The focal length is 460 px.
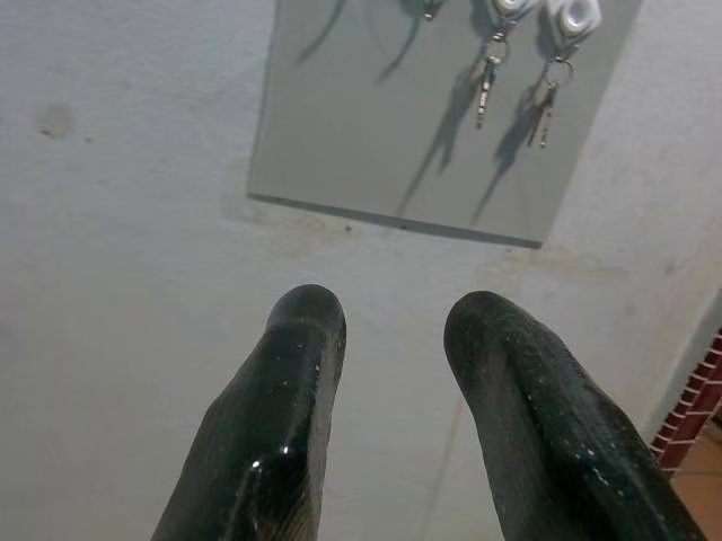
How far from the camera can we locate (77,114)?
335 mm

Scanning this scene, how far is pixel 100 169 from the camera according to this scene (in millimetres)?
354

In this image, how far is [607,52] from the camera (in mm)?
397

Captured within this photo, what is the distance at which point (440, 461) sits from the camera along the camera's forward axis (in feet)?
1.878

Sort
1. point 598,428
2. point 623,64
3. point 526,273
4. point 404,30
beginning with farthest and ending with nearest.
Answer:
point 526,273 → point 623,64 → point 404,30 → point 598,428

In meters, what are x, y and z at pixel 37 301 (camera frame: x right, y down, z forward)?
(-0.278, 0.028, 0.385)

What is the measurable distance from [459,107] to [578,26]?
0.113 metres

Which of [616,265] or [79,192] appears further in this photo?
[616,265]

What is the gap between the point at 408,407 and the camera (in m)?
0.522

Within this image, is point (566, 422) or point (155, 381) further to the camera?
point (155, 381)

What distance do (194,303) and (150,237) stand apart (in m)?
0.071

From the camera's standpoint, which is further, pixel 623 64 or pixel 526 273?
pixel 526 273

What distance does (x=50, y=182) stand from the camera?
1.149ft

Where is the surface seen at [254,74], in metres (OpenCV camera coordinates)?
(-0.085, -0.147, 0.348)

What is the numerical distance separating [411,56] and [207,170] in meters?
0.186

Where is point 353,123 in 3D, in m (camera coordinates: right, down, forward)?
(-0.011, -0.119, 0.377)

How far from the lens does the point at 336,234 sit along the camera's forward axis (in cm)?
41.6

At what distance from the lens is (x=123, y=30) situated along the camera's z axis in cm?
32.0

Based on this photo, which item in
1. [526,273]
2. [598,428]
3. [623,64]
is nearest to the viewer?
[598,428]

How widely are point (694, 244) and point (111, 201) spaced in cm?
59.6

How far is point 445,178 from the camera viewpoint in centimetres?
41.3

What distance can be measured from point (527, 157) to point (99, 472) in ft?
1.725

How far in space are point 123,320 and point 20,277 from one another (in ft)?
0.277
